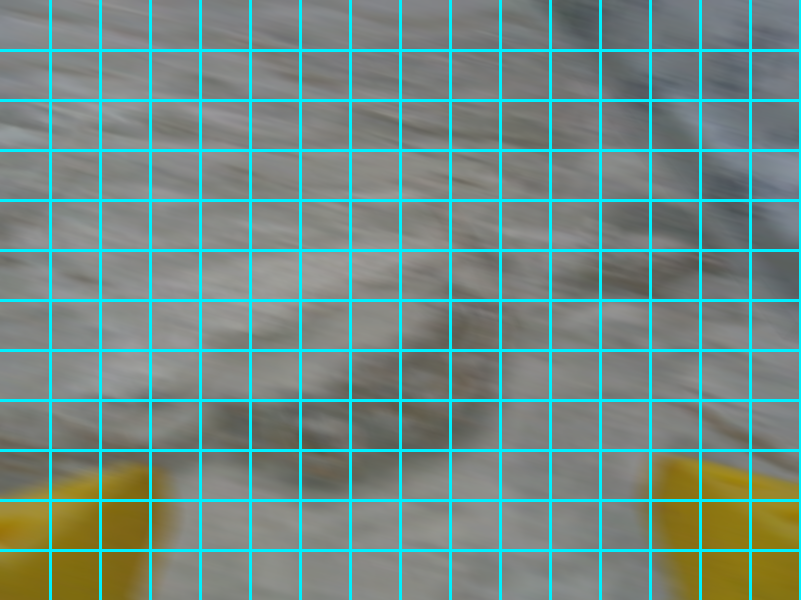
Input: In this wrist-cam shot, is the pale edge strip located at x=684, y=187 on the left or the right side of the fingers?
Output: right
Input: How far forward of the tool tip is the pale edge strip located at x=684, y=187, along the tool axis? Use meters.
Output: 0.203
